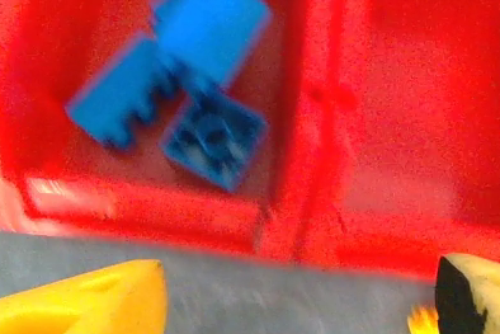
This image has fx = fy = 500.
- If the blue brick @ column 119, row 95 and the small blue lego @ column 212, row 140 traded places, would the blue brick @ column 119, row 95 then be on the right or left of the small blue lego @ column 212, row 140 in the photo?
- Right.
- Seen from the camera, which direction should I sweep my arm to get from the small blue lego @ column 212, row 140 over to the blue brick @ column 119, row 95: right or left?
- Left.
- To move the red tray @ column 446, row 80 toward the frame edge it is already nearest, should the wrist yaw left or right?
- Left.
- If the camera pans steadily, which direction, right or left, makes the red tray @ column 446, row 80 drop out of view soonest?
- Left.
